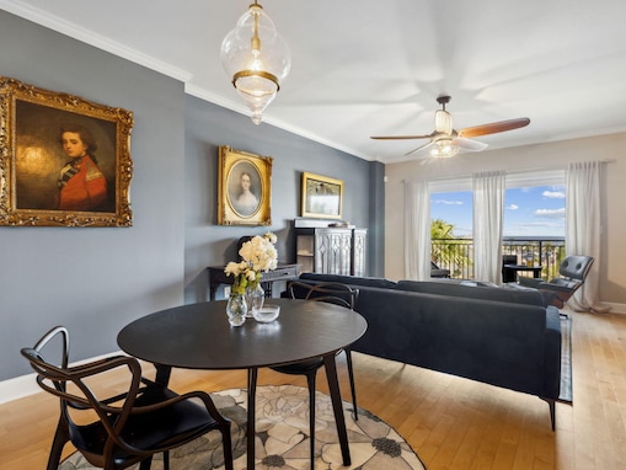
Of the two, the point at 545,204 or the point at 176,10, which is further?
the point at 545,204

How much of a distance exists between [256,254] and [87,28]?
230 centimetres

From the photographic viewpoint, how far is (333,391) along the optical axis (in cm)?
156

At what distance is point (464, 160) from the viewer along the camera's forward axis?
5876 millimetres

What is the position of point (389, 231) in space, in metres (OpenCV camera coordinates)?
(1.57, -0.06, 6.73)

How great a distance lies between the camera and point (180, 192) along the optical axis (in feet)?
10.5

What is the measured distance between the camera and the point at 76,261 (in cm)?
255

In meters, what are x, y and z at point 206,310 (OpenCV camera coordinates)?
(-0.62, 0.44, 1.92)

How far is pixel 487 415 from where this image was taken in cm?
206

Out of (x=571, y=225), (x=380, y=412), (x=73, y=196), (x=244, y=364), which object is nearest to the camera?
(x=244, y=364)

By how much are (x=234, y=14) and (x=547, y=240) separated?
6.20 meters

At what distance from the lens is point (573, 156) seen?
4887 millimetres

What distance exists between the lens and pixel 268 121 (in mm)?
4389

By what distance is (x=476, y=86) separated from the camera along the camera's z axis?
10.8ft

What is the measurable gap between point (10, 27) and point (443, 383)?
3.93 metres

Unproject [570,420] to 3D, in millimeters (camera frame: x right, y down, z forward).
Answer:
(1604, 1155, 1990)

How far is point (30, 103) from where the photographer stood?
233cm

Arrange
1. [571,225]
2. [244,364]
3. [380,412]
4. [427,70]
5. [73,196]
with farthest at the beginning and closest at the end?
1. [571,225]
2. [427,70]
3. [73,196]
4. [380,412]
5. [244,364]

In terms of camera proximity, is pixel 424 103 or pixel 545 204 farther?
pixel 545 204

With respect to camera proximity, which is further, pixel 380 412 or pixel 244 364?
pixel 380 412

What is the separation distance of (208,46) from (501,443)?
3414 mm

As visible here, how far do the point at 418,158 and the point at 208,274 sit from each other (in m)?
4.58

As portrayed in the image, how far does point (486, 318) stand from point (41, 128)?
3284 millimetres
